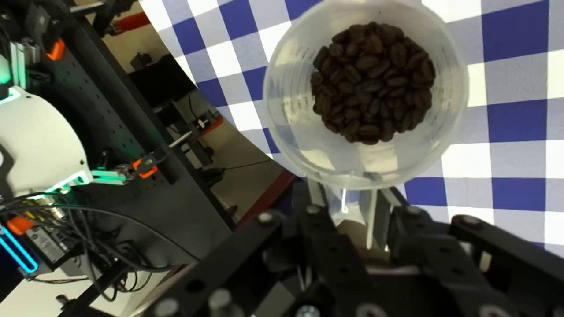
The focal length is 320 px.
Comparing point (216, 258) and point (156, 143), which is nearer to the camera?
point (216, 258)

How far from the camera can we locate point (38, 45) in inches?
17.14

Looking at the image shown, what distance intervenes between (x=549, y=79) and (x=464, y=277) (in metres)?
0.274

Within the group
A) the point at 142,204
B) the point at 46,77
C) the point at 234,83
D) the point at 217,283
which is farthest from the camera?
the point at 142,204

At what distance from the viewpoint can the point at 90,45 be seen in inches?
16.92

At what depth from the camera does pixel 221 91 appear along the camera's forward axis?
44.6cm

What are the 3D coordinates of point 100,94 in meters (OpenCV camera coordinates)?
(-0.253, -0.089, 0.452)

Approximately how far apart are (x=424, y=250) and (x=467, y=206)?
1.043 ft

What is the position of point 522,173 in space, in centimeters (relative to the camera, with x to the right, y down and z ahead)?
(23.7, 1.5, 31.9)

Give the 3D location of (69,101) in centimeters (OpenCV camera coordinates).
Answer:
(-32.3, -8.7, 49.3)

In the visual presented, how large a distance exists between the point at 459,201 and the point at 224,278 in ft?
1.151

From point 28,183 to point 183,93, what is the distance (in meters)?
0.275

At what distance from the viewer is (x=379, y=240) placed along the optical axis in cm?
14.1

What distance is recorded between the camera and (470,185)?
35.0cm

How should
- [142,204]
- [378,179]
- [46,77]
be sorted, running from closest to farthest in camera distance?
[378,179]
[46,77]
[142,204]

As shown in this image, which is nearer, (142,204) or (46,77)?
(46,77)

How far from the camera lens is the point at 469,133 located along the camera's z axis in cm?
32.3

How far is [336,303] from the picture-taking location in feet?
0.247

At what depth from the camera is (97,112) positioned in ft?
1.560

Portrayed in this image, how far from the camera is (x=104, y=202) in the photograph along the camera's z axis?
61.9cm

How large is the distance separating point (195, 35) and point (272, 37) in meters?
0.113

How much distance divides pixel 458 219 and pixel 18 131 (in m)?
0.536

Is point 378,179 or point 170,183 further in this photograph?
point 170,183
